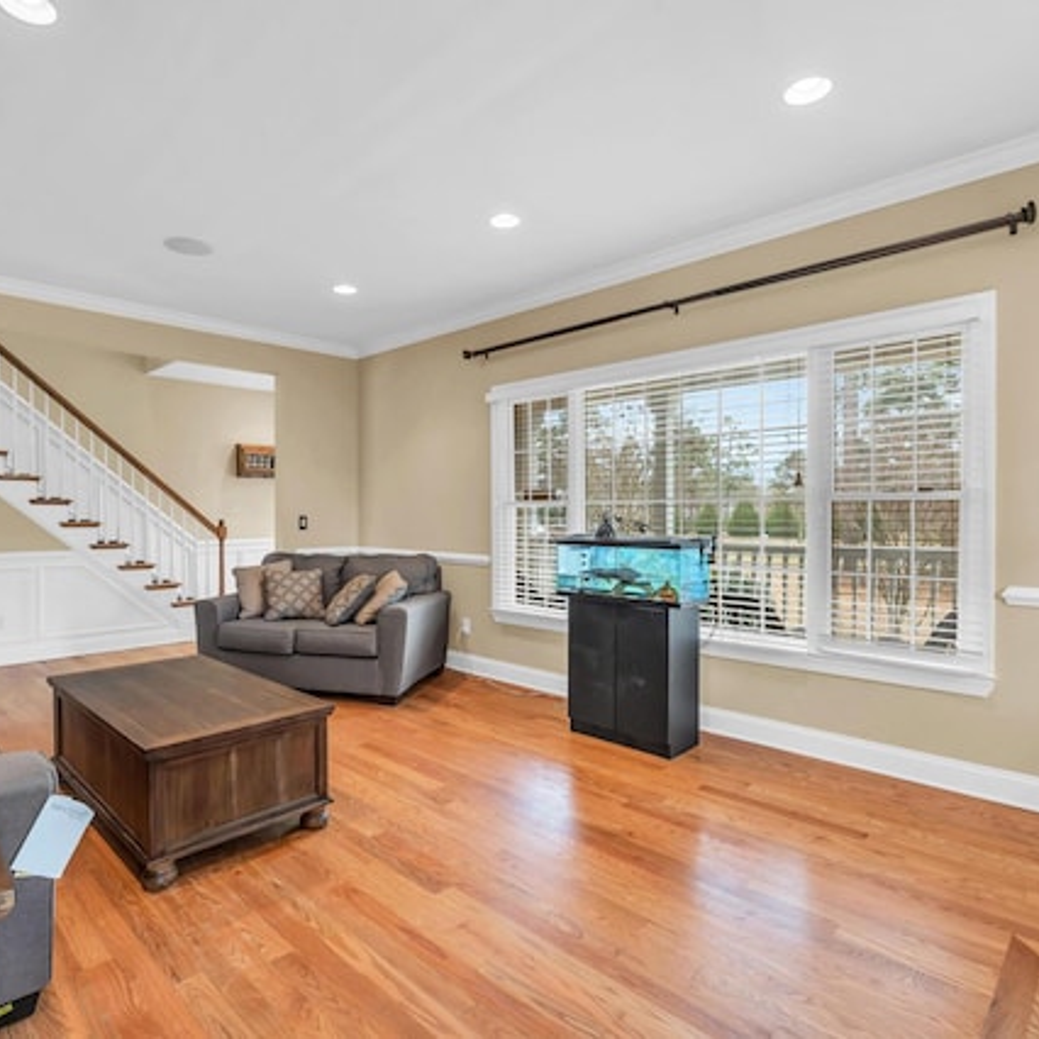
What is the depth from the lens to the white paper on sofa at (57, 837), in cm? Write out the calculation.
Edges: (71, 797), (26, 879)
Real size across the view: about 18.7 cm
Apparent size = sqrt((71 - 26)^2 + (879 - 797)^2) = 94 px
Focal length: about 700 px
Depth = focal length * real size / apparent size = 700 * 18.7 / 94 = 139.3 cm
